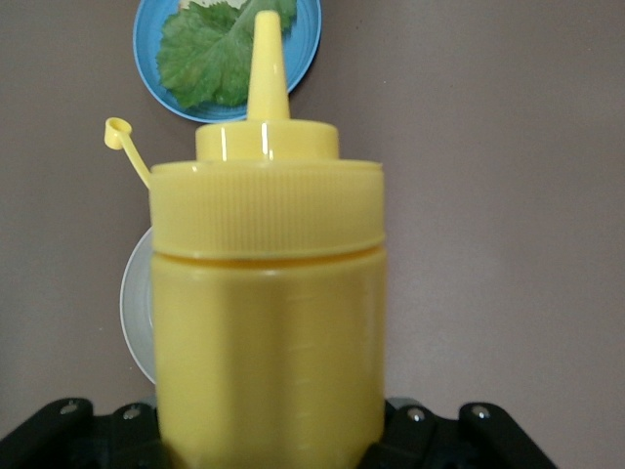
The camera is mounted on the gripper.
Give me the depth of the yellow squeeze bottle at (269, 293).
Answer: 7.2 cm
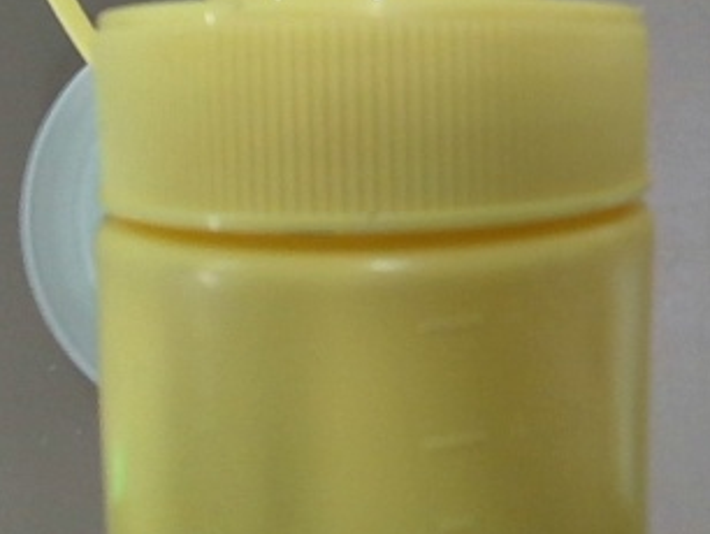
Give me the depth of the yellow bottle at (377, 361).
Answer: 7.8 cm
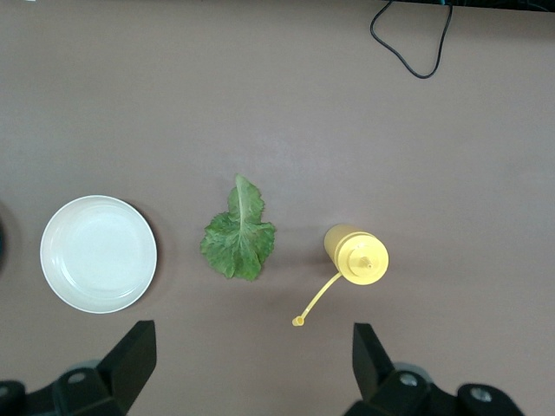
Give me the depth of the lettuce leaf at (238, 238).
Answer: 55.6 cm
